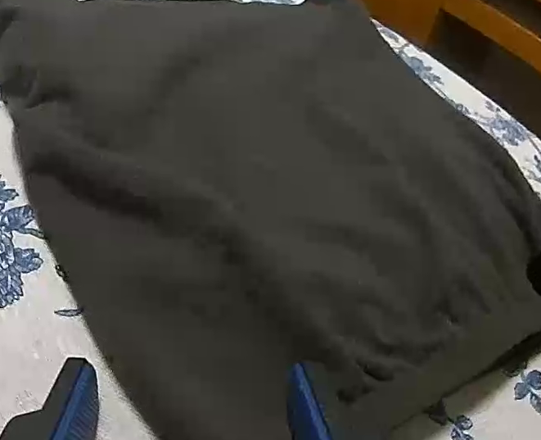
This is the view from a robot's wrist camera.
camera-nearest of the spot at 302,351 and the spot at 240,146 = the spot at 302,351
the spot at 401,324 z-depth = 146 millimetres
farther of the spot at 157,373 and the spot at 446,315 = the spot at 446,315
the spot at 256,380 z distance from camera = 125 millimetres
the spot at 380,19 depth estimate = 1312 millimetres
